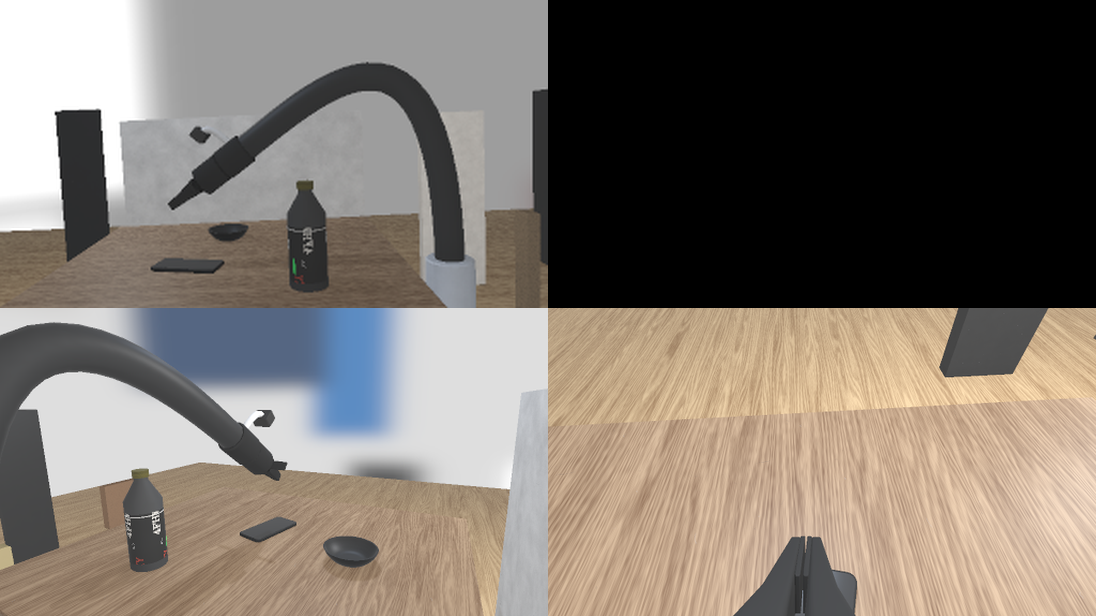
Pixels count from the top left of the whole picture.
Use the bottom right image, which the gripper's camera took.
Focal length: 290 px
The camera depth at the surface at 883,533 is 28.5 centimeters.
Of the surface at 780,463 and the surface at 843,528, nearest the camera position is the surface at 843,528.
The camera depth at the surface at 987,405 is 41.0 centimeters.
As for the surface at 554,500 and the surface at 998,610, the farther away is the surface at 554,500.
The distance separating the surface at 780,463 and the surface at 998,610 is roughly 25.1 centimeters.
From where the picture was taken, the surface at 914,432 is about 37.7 centimeters away.
Measured in 3D, the distance from the surface at 554,500 to the surface at 987,405 is 54.5 centimeters.
Straight-line distance, the surface at 914,432 to the surface at 843,528: 16.9 centimeters.
